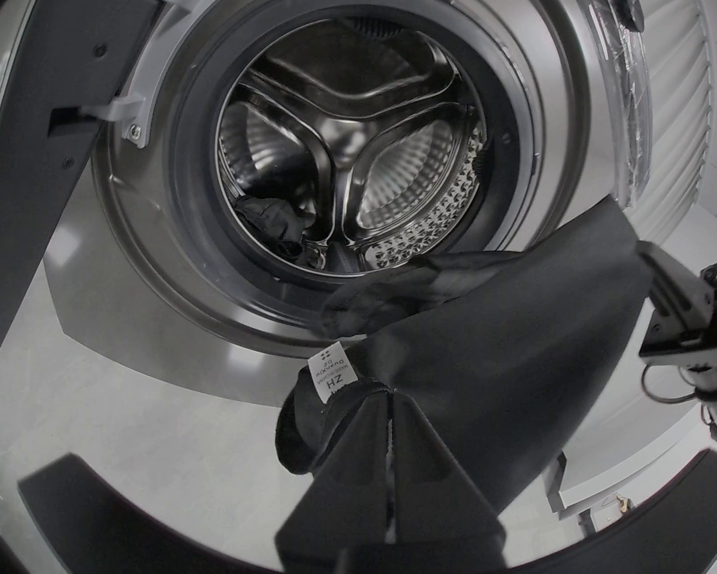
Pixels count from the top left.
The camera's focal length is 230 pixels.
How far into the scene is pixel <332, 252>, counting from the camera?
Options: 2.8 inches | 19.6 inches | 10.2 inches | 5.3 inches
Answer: 19.6 inches
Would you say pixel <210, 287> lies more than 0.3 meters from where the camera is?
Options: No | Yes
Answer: No
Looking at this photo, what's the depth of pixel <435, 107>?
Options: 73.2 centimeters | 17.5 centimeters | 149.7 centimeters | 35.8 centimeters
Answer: 35.8 centimeters
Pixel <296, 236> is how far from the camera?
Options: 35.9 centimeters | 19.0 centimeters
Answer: 35.9 centimeters
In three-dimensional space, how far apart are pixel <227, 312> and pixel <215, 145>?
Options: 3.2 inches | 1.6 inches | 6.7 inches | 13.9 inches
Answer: 6.7 inches
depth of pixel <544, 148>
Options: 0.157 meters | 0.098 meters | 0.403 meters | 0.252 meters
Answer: 0.157 meters
